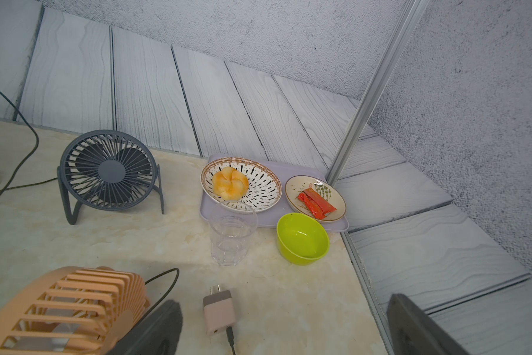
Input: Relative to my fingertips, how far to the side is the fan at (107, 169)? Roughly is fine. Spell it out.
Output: left: twenty-eight centimetres
